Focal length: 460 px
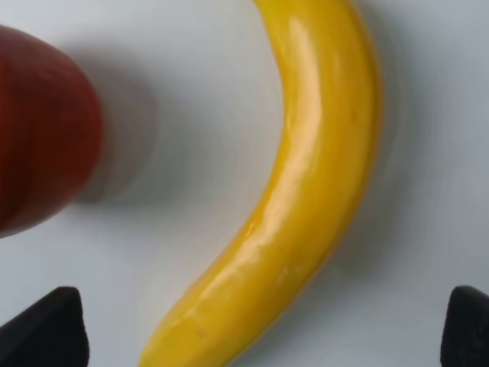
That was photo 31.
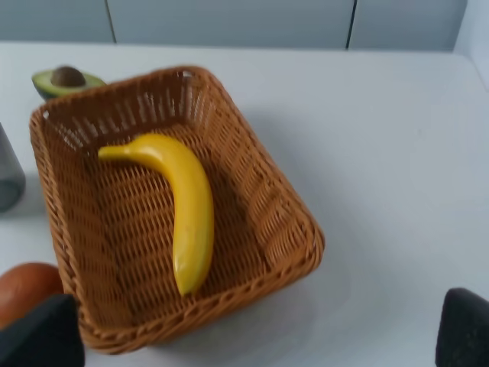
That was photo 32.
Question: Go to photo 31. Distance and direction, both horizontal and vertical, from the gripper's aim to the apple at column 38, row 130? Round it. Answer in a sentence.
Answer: The in-plane displacement between the gripper axis and the apple at column 38, row 130 amounts to 7 cm left and 3 cm up.

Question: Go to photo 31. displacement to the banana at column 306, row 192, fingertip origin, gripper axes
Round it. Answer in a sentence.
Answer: I can touch the banana at column 306, row 192 with my fingertips by moving 2 cm right, 1 cm up and 5 cm forward.

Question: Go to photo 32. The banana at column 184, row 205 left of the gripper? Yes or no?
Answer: Yes.

